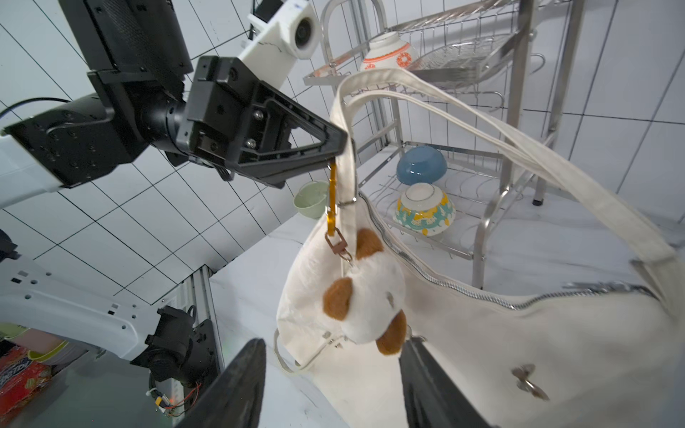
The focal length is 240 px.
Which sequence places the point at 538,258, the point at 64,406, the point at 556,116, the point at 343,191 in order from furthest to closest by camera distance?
the point at 64,406, the point at 538,258, the point at 556,116, the point at 343,191

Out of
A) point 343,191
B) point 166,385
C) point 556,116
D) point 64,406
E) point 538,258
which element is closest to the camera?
point 343,191

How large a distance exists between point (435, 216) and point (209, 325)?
1.728ft

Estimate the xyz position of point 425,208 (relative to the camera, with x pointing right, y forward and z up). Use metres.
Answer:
(0.169, 0.434, 0.010)

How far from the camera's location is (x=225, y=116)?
6.89 inches

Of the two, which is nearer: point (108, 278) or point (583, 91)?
point (583, 91)

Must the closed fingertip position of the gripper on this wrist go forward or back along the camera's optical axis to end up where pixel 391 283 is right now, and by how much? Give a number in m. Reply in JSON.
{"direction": "forward", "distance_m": 0.087}

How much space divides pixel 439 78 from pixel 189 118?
0.733 feet

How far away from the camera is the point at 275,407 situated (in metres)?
0.385

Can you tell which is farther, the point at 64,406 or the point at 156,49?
the point at 64,406

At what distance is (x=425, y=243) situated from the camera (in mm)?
501

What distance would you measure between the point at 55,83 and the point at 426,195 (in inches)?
27.66

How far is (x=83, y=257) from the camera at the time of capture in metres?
0.556

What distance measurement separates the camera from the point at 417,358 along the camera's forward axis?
0.080 metres

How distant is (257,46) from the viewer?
0.552 ft

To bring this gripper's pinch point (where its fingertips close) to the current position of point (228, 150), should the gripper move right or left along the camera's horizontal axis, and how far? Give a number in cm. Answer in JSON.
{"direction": "left", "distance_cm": 8.1}

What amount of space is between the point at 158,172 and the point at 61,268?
0.292 meters

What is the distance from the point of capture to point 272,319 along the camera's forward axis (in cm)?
50.4

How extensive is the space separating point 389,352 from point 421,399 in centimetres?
12.9

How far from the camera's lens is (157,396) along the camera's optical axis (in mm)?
452

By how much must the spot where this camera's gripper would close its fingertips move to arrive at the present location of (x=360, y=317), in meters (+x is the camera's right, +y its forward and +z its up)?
(0.019, 0.078, -0.019)

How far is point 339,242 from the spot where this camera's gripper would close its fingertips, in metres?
0.089

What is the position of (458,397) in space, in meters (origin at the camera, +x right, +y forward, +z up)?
(0.034, 0.064, -0.046)

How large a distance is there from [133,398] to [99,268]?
0.966 feet

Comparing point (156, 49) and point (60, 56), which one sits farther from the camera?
point (60, 56)

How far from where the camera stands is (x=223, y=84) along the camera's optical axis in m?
0.167

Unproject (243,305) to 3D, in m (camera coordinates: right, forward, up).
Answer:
(-0.208, 0.560, -0.199)
